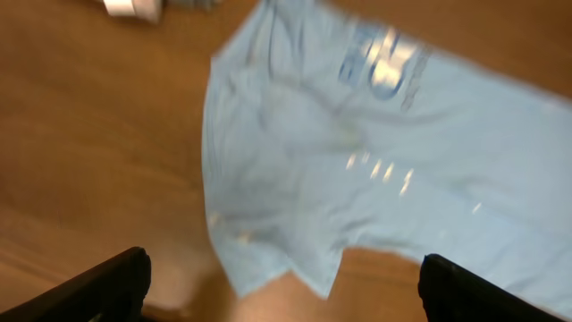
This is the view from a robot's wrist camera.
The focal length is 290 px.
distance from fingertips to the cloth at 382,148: 14.6 inches.
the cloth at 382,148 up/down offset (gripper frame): 4.0 inches down.
